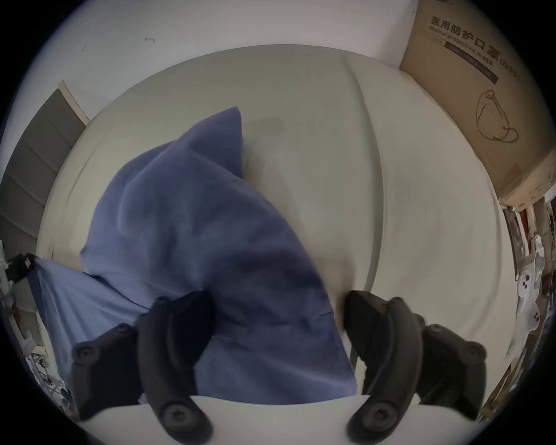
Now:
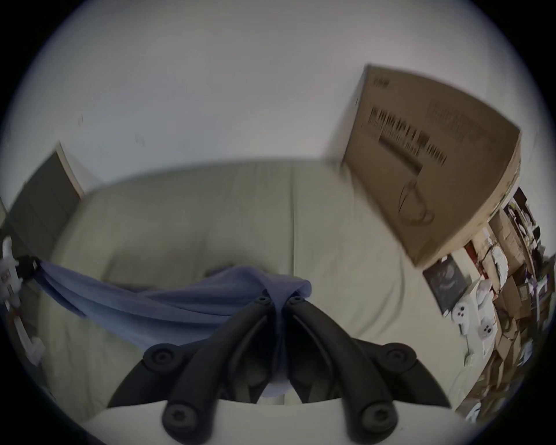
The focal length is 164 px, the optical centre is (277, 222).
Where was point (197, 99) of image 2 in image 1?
out of view
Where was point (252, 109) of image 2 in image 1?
out of view
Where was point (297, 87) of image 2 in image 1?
out of view
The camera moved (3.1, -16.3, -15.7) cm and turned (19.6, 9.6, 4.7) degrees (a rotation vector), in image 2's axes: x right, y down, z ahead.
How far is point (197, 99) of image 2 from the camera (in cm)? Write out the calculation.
Match in image 1: out of view, so can't triangulate
Estimated depth ~ 42.9 cm
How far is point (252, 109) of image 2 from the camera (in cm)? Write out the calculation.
Match in image 1: out of view, so can't triangulate
Estimated depth ~ 50.8 cm
